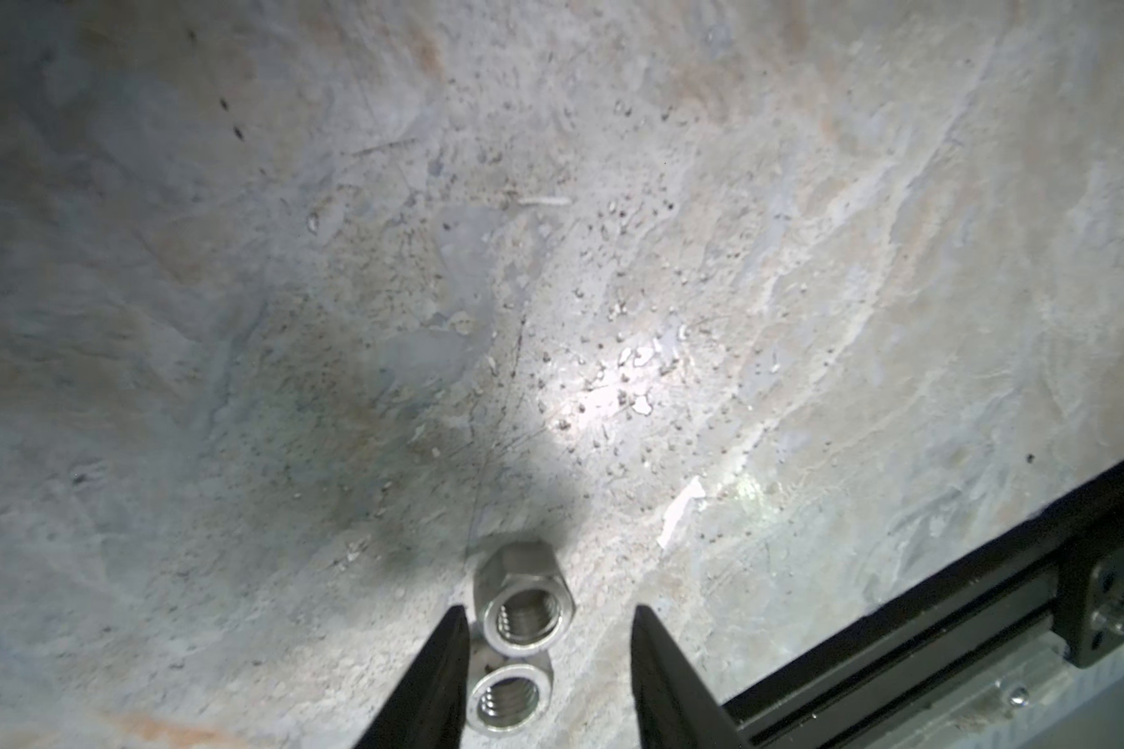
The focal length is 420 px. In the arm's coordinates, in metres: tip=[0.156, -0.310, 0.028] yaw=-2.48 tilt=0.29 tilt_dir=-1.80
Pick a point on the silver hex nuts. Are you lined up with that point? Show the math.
Silver hex nuts: pixel (523, 606)
Going straight down, the gripper lands at: (535, 590)
Error right in the image ~ -0.003 m
Error up in the image ~ -0.007 m
Image right, in the arm's axes = (cos(yaw), sin(yaw)) = (cos(-2.48), sin(-2.48)) = (-0.789, -0.614)
Image up, in the arm's axes = (-sin(yaw), cos(yaw)) = (0.614, -0.789)
Move = error right * image right + error up * image up = -0.003 * (-0.789, -0.614) + (-0.007) * (0.614, -0.789) = (-0.002, 0.007) m
Target = tip + move = (0.156, -0.310) + (-0.002, 0.007) = (0.154, -0.303) m
Distance to move = sqrt((-0.002)**2 + 0.007**2) = 0.007 m
Lined up (within 0.02 m)? 0.007 < 0.02, so yes
